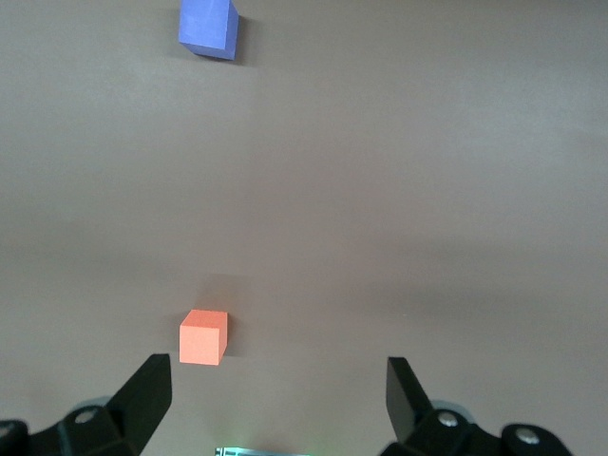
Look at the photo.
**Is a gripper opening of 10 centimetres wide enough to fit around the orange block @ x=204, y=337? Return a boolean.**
True

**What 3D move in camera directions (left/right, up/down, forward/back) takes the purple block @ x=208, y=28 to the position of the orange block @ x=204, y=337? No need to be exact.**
Left: 3 centimetres; down: 42 centimetres; forward: 10 centimetres.

